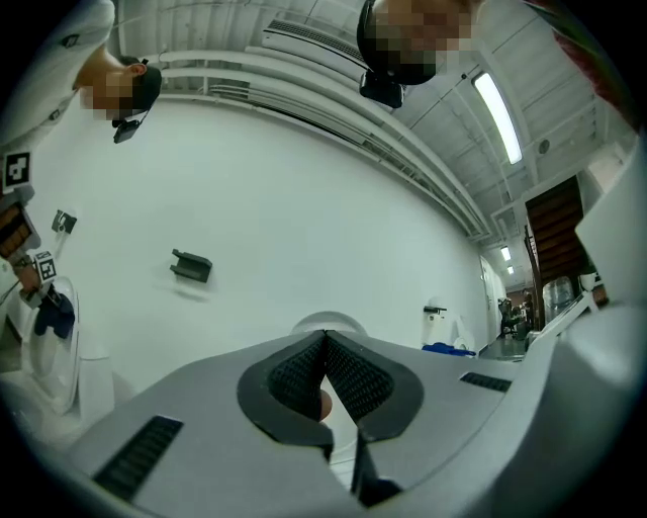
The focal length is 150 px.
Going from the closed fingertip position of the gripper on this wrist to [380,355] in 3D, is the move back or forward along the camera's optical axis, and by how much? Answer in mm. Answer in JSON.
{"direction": "back", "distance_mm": 40}

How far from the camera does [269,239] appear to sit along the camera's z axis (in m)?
0.842

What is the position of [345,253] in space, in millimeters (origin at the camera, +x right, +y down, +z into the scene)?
(157, -12, 1033)

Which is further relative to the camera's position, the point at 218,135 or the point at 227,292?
the point at 218,135

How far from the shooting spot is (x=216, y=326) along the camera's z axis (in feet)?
1.948

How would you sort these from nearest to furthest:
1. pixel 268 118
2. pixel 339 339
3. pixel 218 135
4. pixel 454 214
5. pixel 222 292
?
pixel 339 339 → pixel 222 292 → pixel 218 135 → pixel 268 118 → pixel 454 214

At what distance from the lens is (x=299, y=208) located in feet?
3.270

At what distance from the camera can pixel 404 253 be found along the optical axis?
4.381 ft

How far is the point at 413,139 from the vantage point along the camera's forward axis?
1.240 meters

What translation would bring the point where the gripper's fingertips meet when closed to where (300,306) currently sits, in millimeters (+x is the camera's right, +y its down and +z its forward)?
(-123, 220, 683)

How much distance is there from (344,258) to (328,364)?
93.1 centimetres

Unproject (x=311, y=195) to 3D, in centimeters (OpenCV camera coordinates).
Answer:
(-7.5, -43.7, 108.0)

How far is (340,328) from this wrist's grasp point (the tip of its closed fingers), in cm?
49.8

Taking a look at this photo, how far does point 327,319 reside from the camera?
1.783 feet

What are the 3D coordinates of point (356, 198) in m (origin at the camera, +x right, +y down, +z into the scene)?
(0.301, -0.497, 1.283)

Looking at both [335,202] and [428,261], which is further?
[428,261]

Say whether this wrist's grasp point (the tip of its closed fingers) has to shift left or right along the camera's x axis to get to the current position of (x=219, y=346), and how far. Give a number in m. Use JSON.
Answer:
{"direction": "left", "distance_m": 0.481}

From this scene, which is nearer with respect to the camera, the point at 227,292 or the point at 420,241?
the point at 227,292

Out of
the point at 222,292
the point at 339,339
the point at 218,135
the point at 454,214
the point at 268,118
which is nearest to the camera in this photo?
the point at 339,339

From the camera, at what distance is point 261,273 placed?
76.4 centimetres

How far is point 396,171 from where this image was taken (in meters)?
1.620

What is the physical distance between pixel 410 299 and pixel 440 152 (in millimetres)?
2116

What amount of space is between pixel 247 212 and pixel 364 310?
951 mm

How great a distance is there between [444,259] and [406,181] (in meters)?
1.212

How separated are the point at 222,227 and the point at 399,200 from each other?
176.9 centimetres

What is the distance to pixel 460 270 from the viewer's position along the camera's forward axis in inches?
75.04

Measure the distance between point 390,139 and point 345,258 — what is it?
138.3cm
